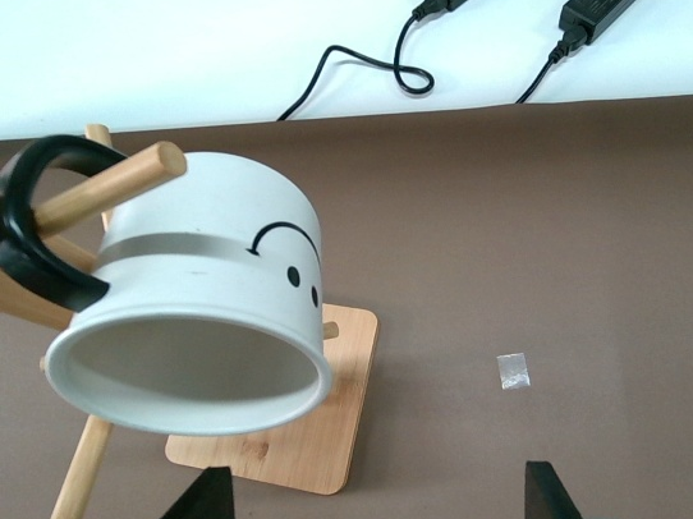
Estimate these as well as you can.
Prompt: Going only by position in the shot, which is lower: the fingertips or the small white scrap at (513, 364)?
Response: The fingertips.

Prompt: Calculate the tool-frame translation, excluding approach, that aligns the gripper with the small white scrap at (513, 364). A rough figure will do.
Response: Right by 4 in; down by 1 in.

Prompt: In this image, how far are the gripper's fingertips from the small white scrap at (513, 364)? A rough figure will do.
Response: 11 in.

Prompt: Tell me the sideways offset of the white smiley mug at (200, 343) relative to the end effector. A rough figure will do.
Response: Left by 3 in.

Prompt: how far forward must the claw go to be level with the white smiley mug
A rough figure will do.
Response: 2 in.

